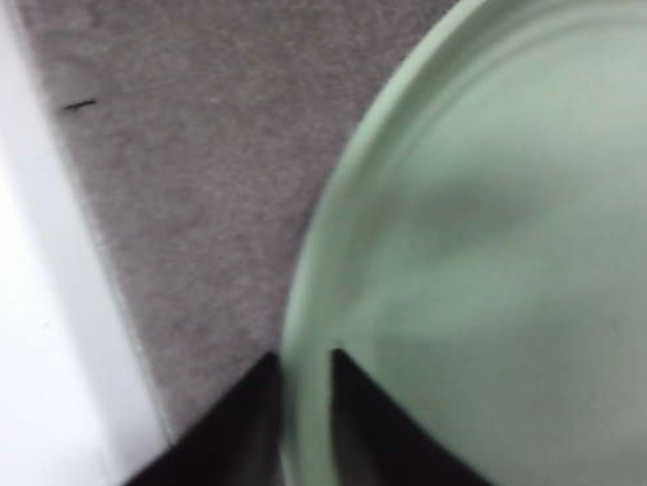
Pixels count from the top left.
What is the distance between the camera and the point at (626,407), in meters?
0.180 meters
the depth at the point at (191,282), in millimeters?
169 millimeters
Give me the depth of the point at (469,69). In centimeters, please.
14.1 centimeters
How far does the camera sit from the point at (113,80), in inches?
6.4 inches
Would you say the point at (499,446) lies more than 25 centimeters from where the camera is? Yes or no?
no
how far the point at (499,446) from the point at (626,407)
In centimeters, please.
4.3 centimeters
